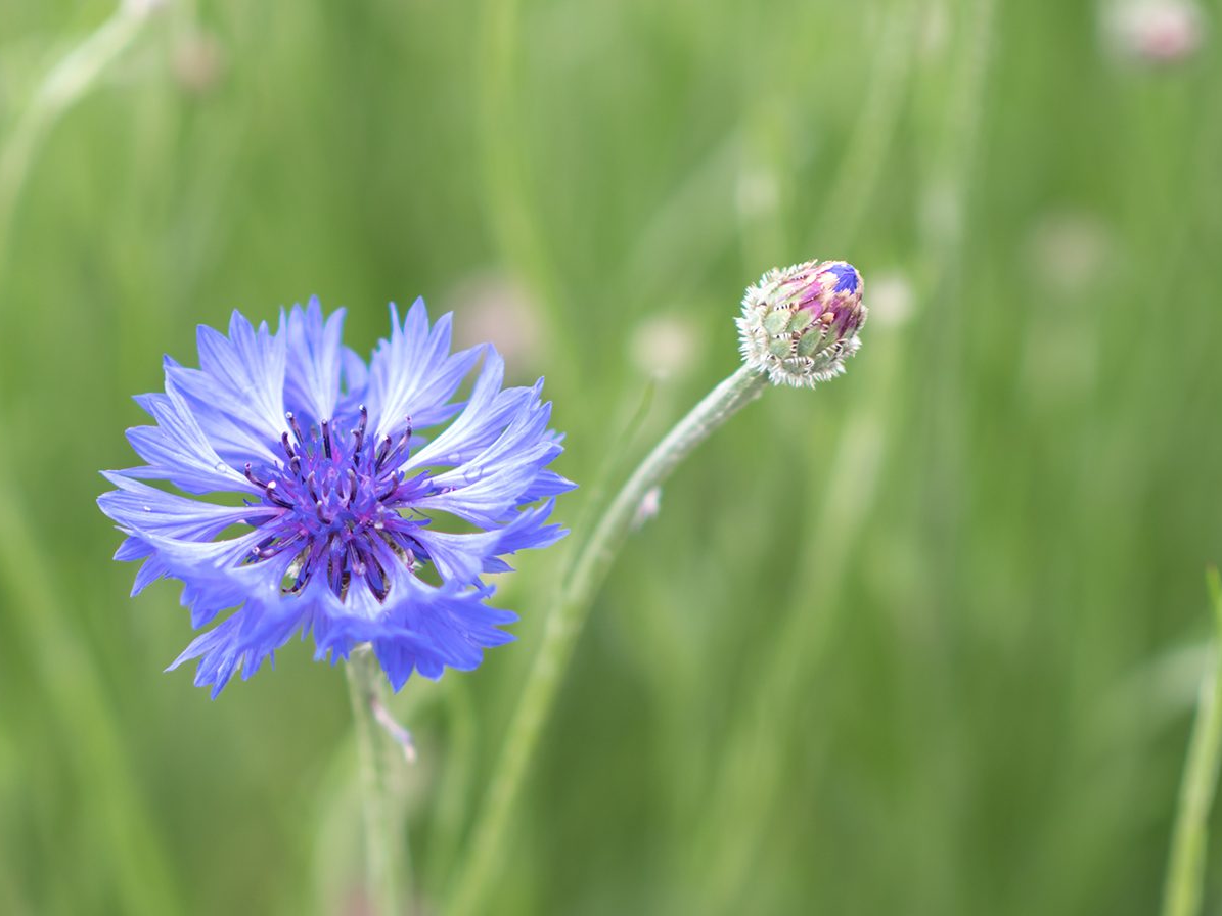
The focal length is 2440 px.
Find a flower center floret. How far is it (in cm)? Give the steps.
Position in the image: (342, 507)
Opposite edges: (335, 596), (344, 419)
Size in the image = √((344 − 335)² + (596 − 419)²) = 177 px
Real size ≈ 1.6 cm
Distance from the camera = focal length × real size / size in the image = 2440 × 1.6 / 177 = 22.1 cm
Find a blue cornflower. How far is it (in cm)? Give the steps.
Position in the image: (337, 494)
Opposite edges: (98, 501), (570, 486)
Size in the image = √((570 − 98)² + (501 − 486)²) = 472 px
Real size ≈ 4.2 cm
Distance from the camera = focal length × real size / size in the image = 2440 × 4.2 / 472 = 21.7 cm
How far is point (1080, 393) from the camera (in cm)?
37.6
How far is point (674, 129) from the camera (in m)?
0.408
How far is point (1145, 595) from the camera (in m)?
0.370
